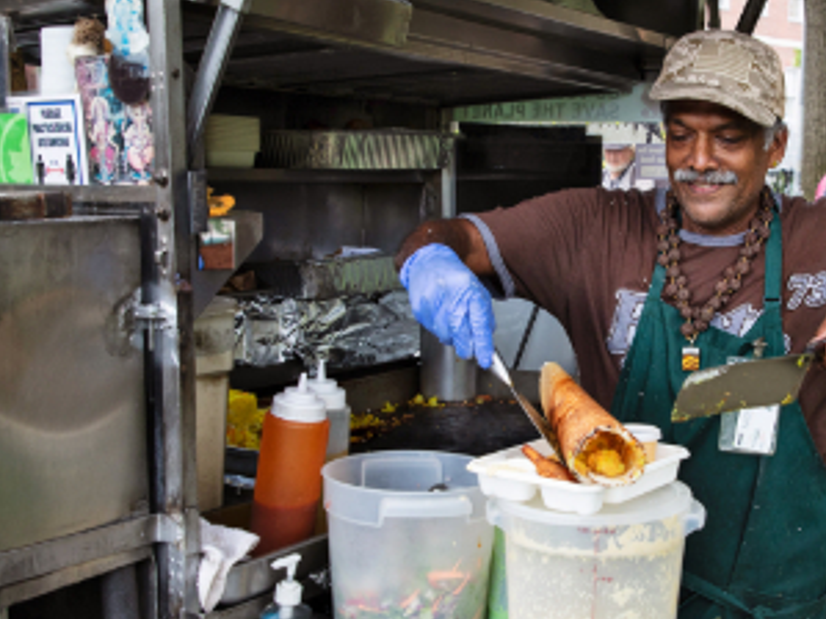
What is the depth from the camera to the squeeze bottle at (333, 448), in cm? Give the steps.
Edge pixels: (314, 373), (324, 529)
True size across the line of sight ≈ 32.7 cm
Apparent size = sqrt((324 - 314)^2 + (529 - 373)^2) = 156 px
Focal length ≈ 1090 px
Distance from the camera = focal length * true size / apparent size = 1090 * 32.7 / 156 = 228.5 cm
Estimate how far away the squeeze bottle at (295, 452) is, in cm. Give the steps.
Edge pixels: (302, 374), (280, 547)
True size across the line of sight ≈ 35.2 cm
Apparent size = sqrt((302 - 280)^2 + (547 - 374)^2) = 174 px
Distance from the camera = focal length * true size / apparent size = 1090 * 35.2 / 174 = 220.5 cm
